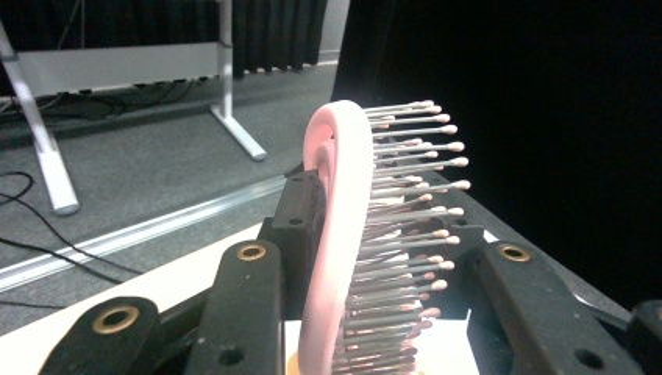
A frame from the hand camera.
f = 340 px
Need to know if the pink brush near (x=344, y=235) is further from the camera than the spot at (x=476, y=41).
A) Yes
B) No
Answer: B) No
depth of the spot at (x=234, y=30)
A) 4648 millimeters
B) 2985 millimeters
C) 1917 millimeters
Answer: C) 1917 millimeters
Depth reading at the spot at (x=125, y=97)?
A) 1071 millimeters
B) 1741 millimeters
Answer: B) 1741 millimeters
